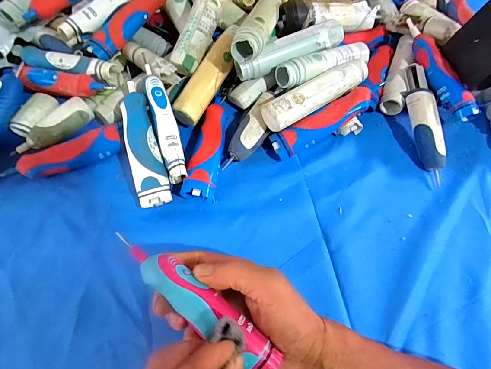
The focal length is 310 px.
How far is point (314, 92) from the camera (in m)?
0.357
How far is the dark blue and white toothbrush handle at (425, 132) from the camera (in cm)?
38.2
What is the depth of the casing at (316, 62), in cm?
39.6
